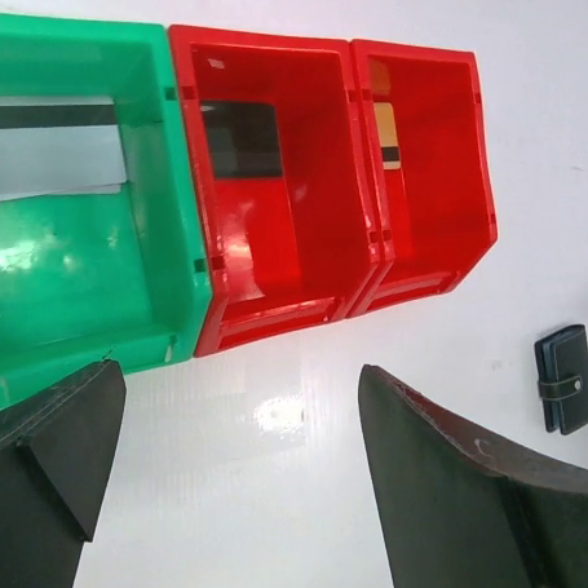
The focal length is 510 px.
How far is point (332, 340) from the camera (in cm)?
40.1
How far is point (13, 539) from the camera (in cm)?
8.4
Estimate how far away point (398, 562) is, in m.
0.105
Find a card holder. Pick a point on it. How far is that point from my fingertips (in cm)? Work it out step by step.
Where the fingertips would meet: at (235, 366), depth ~ 15.0 cm
Card holder: at (564, 362), depth ~ 52.0 cm
Forward = object depth - fingertip depth = 52.0 - 15.0 = 37.0 cm
Right of the fingertips ~ 33.2 cm
Down from the fingertips ~ 3.7 cm
Total distance = sqrt(forward**2 + right**2 + down**2) = sqrt(37.0**2 + 33.2**2 + 3.7**2) = 49.8 cm
